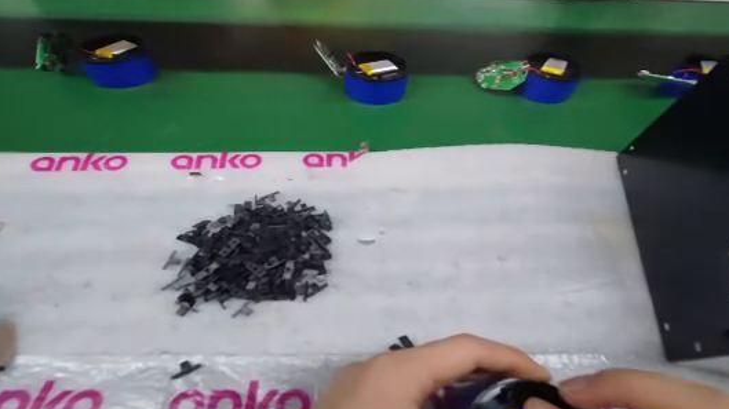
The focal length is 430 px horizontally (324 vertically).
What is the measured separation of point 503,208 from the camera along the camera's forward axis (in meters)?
0.30

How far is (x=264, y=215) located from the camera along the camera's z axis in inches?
11.48

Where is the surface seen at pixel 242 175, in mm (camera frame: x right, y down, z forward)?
(-89, -29, 318)

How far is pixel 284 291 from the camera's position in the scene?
0.886ft

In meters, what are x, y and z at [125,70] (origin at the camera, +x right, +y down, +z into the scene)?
(-0.220, -0.161, 0.374)

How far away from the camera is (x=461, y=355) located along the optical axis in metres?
0.20

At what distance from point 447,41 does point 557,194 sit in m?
0.50

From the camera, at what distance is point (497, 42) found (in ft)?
2.14

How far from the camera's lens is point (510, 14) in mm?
590

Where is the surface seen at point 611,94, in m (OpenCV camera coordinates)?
(0.257, -0.149, 0.419)

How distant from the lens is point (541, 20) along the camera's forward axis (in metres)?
0.61

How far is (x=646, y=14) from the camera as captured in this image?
0.62 m

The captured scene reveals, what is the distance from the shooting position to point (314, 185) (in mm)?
314

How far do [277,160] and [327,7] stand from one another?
1.365 ft
